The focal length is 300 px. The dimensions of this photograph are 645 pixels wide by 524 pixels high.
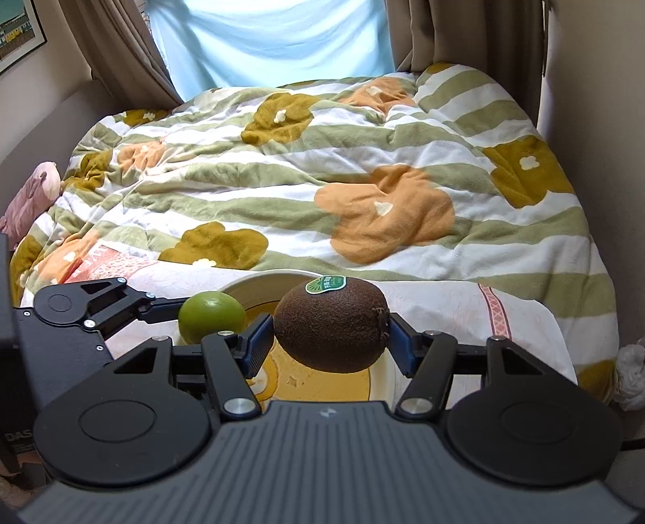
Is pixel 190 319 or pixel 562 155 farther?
pixel 562 155

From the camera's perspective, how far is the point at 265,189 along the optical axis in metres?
0.688

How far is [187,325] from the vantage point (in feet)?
0.642

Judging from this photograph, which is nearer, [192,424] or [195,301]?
[192,424]

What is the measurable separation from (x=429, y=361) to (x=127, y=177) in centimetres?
115.6

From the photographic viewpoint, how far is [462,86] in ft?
2.422

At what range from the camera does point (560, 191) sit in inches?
18.48

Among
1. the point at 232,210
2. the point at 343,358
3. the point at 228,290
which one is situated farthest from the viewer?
the point at 232,210

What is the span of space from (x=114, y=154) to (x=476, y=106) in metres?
1.294

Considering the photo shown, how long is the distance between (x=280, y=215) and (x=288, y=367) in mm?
414

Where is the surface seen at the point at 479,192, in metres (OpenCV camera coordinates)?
(0.313, -0.114, 0.550)

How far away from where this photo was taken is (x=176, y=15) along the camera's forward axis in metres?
1.024

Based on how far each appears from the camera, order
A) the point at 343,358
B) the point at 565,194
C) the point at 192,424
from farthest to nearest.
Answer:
the point at 565,194 → the point at 343,358 → the point at 192,424

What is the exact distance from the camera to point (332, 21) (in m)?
1.035

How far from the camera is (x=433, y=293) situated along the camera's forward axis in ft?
0.922

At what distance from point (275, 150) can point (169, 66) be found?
44.85 inches

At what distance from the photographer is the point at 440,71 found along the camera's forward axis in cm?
81.1

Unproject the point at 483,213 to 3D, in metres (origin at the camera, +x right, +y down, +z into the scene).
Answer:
(0.307, -0.067, 0.528)

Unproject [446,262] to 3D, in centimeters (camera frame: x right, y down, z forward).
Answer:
(20.7, 2.5, 49.3)

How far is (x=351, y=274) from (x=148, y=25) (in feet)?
5.181

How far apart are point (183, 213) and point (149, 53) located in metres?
1.082

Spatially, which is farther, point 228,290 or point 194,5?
point 194,5

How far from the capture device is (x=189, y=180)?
30.88 inches
